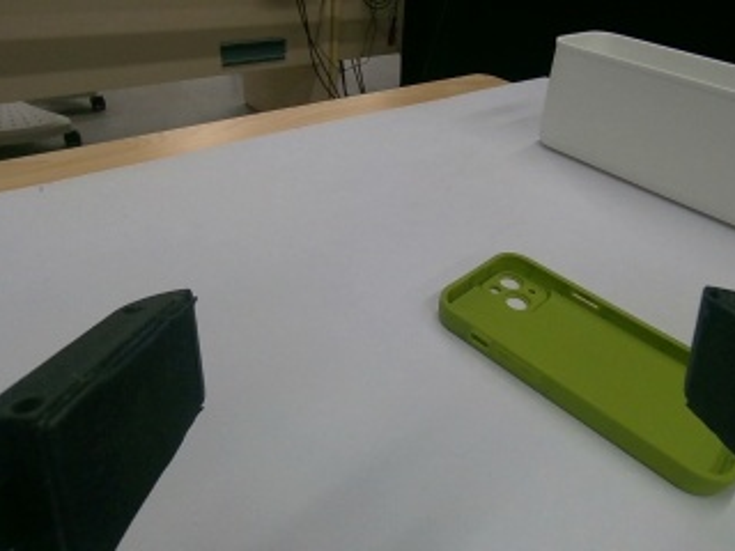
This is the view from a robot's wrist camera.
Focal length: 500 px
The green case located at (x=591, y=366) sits 24.5cm from the camera.
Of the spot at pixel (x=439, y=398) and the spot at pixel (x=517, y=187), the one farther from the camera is the spot at pixel (x=517, y=187).
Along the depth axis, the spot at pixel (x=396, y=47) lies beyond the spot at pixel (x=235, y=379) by 151.3cm.
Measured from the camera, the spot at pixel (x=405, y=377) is 23.3cm away.
